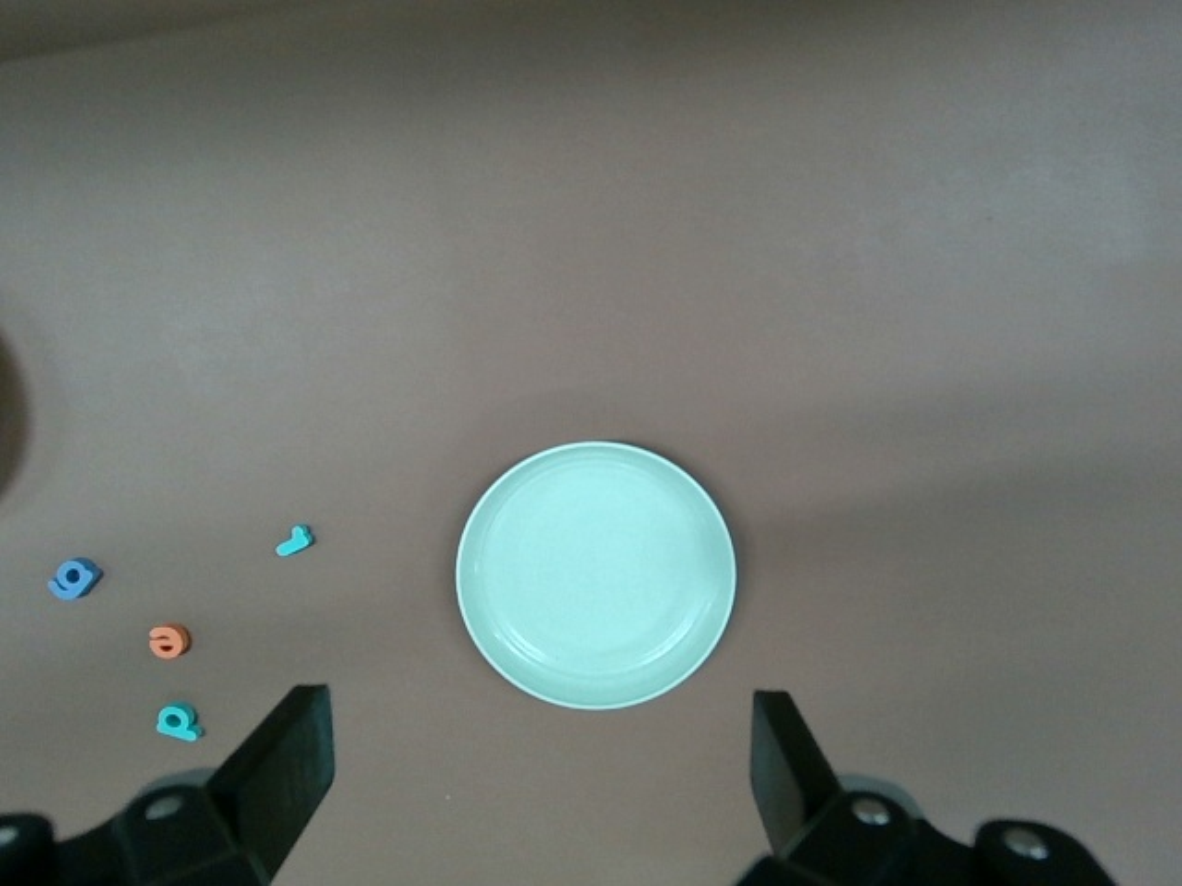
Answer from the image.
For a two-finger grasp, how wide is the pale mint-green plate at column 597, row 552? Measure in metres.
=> 0.199 metres wide.
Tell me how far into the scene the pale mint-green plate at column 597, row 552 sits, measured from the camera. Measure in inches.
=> That's 20.6 inches.
